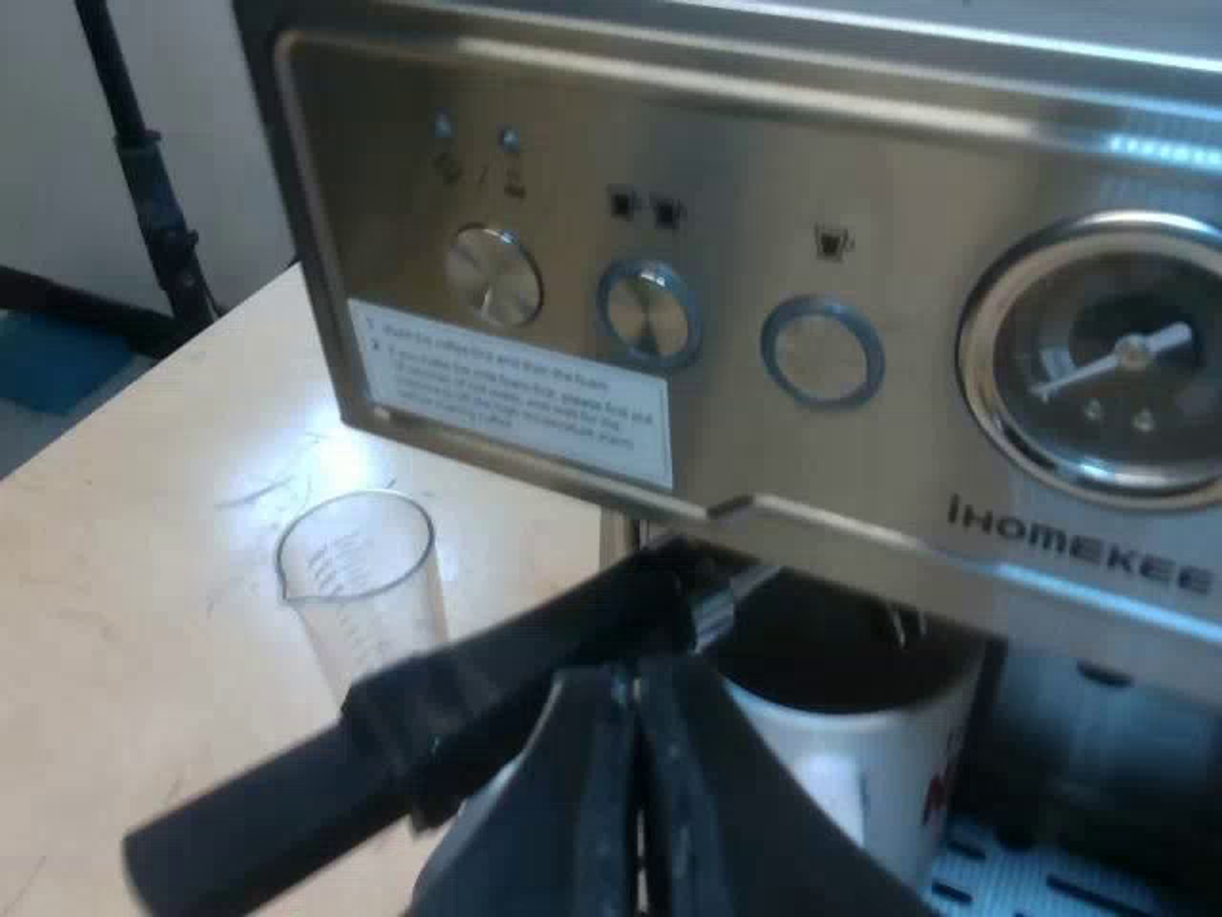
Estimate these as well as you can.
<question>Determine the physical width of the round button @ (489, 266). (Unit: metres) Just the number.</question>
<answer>0.019</answer>
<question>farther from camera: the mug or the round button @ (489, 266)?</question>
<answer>mug</answer>
